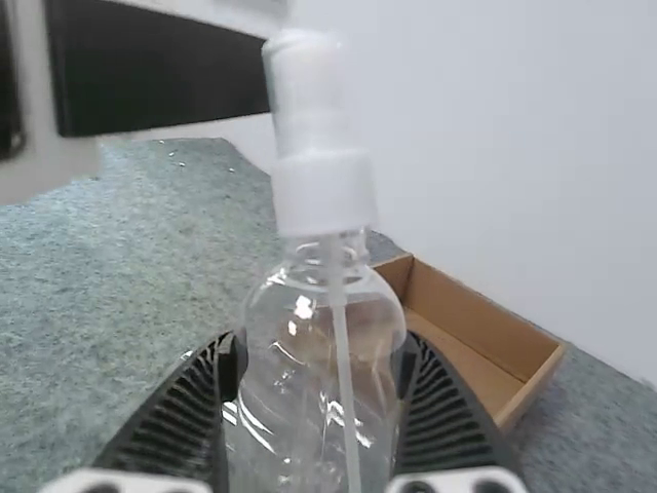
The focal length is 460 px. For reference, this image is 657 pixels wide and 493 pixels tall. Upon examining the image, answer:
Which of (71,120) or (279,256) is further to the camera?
(279,256)

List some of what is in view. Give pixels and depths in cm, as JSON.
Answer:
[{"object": "bottle", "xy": [318, 340], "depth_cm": 12.1}]

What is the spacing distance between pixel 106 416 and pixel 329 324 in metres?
0.211

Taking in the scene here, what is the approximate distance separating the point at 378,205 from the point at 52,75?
1.667 ft

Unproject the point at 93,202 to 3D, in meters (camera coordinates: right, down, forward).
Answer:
(-0.255, -0.046, 0.483)

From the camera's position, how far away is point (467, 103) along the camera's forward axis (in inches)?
18.68

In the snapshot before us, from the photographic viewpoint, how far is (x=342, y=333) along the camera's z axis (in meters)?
0.118

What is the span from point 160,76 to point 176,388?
6.4cm

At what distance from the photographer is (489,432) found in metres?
0.090

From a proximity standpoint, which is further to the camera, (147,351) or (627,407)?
(627,407)

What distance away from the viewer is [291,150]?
0.337 feet

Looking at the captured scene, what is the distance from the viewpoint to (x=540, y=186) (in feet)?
1.465

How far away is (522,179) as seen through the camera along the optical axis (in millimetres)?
456

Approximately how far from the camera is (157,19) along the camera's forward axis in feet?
0.268

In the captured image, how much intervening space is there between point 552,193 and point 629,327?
139 millimetres

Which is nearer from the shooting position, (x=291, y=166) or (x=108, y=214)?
(x=291, y=166)

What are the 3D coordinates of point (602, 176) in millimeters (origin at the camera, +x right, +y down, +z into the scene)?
(233, -63, 412)

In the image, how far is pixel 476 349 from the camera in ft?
1.311
